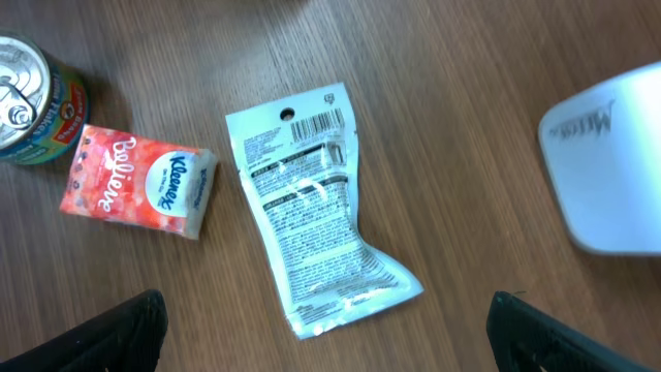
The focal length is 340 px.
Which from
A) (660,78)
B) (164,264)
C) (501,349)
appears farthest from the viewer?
(164,264)

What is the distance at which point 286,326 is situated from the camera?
0.20m

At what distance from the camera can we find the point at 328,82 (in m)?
0.22

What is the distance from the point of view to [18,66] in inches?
7.38

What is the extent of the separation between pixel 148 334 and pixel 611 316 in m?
0.25

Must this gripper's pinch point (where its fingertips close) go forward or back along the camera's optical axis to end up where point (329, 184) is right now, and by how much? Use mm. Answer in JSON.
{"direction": "forward", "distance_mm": 92}

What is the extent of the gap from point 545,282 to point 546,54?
15.1cm

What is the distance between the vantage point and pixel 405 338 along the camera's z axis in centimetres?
19.9

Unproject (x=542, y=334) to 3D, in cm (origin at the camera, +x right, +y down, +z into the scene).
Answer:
(4.7, 3.2, 7.2)

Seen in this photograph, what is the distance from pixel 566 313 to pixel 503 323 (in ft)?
0.51

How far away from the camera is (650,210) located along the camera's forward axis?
15.6 centimetres

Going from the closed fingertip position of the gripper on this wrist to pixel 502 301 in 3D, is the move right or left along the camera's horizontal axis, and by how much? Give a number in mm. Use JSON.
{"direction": "right", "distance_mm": 47}

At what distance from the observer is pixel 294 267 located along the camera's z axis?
0.623 feet

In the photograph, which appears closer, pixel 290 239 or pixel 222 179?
pixel 290 239

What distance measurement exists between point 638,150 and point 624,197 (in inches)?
0.96

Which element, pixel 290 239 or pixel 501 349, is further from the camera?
pixel 290 239

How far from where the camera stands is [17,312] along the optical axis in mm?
199

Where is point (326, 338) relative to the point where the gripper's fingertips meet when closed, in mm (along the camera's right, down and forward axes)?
(0, 56, 103)

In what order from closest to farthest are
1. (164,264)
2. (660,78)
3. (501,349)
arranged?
(501,349) → (660,78) → (164,264)

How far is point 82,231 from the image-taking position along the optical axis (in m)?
0.21

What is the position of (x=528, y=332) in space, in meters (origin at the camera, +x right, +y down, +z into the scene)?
(0.046, 0.034, 0.076)

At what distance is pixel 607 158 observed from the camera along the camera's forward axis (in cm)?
17.0

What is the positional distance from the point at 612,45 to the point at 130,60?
32.6cm

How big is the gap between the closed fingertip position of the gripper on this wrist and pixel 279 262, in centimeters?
10.3

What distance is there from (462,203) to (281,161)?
0.378 ft

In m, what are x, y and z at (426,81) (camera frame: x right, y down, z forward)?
(0.066, -0.069, 0.222)
